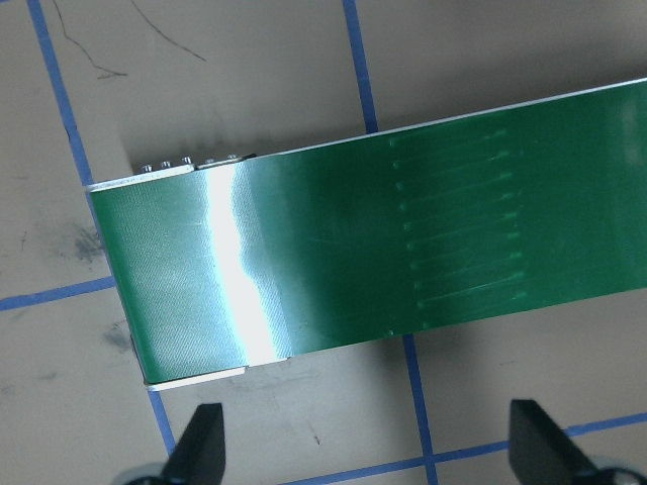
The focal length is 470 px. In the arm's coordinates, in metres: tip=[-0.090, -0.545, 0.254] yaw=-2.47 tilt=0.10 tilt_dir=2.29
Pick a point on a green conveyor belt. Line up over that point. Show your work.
Green conveyor belt: pixel (268, 258)
Where the gripper would land: (341, 269)
Error right in the image ~ -0.054 m
Error up in the image ~ 0.010 m
Image right, in the arm's axes = (cos(yaw), sin(yaw)) = (cos(-2.47), sin(-2.47)) = (-0.783, -0.622)
Image up, in the arm's axes = (-sin(yaw), cos(yaw)) = (0.622, -0.783)
Move = error right * image right + error up * image up = -0.054 * (-0.783, -0.622) + 0.010 * (0.622, -0.783) = (0.049, 0.026) m
Goal = tip + move = (-0.090, -0.545) + (0.049, 0.026) = (-0.041, -0.519) m
Length of the move = sqrt(0.049**2 + 0.026**2) = 0.055 m
Lined up before the move (within 0.02 m)? 0.055 >= 0.02, so no
